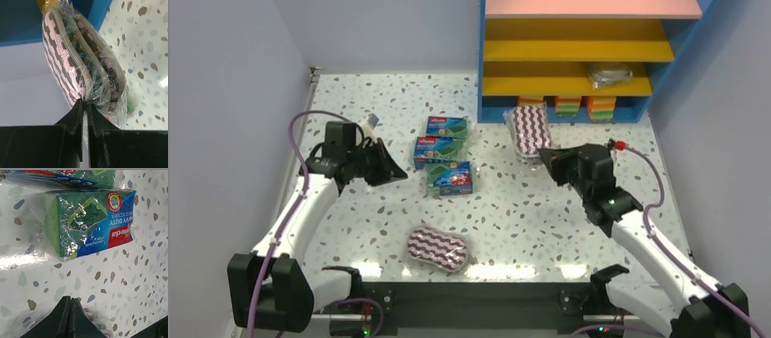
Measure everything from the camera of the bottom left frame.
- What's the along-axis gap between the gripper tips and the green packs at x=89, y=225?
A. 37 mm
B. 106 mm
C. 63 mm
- B
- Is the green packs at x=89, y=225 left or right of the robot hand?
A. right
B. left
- A
